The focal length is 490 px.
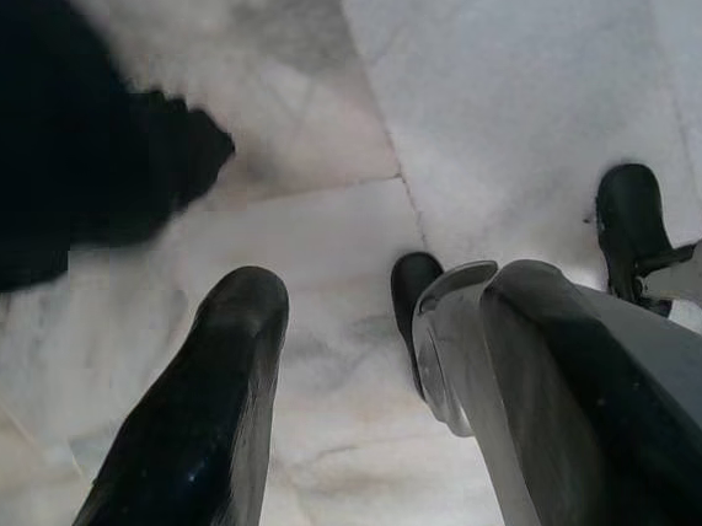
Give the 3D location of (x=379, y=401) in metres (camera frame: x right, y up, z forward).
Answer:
(0.036, -0.174, 0.615)

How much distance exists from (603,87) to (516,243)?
0.196m

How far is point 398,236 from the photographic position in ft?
1.910

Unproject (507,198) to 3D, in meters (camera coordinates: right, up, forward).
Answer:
(0.181, 0.074, 0.571)

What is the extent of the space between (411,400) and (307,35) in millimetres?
448

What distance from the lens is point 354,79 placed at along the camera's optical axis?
0.559 m

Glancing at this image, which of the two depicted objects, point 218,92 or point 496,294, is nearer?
point 496,294

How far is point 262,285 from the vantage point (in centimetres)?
9.3

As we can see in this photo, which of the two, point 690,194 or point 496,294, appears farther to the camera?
point 690,194

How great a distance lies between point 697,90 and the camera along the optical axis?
0.552 m

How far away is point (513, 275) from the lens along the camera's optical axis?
0.315 ft

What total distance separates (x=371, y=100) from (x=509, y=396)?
514 mm

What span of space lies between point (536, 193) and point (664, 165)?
149 mm

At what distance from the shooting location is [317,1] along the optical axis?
549 mm

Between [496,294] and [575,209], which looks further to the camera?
[575,209]

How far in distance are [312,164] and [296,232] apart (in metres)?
0.083

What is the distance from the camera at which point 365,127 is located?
566mm

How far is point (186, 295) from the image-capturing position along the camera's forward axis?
1.989 ft

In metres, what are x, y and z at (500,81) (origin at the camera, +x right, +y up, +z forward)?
(0.168, 0.202, 0.553)

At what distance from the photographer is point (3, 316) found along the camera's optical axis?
2.058 ft

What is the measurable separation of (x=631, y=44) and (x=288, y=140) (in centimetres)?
39.4
